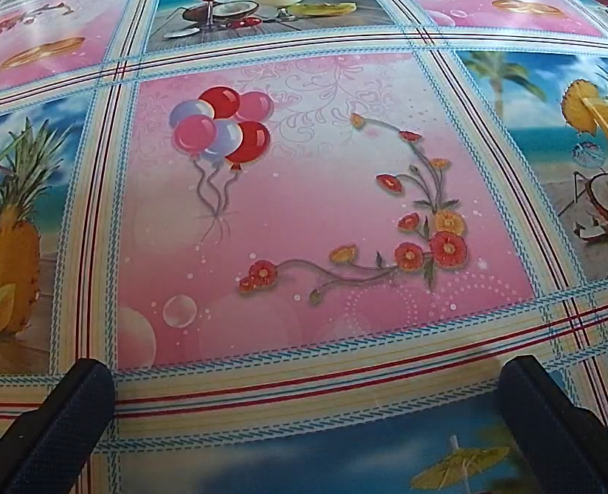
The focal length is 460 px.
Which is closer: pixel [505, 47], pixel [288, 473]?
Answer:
It looks like pixel [288, 473] is nearer.
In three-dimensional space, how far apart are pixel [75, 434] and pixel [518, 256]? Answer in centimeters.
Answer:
Close to 13.0 cm.
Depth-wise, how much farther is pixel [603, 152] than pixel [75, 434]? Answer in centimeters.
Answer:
Looks like 7.6 cm.
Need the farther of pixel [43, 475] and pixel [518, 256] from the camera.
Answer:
The more distant is pixel [518, 256].
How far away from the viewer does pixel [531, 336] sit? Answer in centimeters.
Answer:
11.6 cm or so.
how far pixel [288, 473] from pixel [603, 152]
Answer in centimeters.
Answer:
Straight line: 17.0 cm.
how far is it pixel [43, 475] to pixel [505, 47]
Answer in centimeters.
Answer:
Best guess: 24.7 cm.
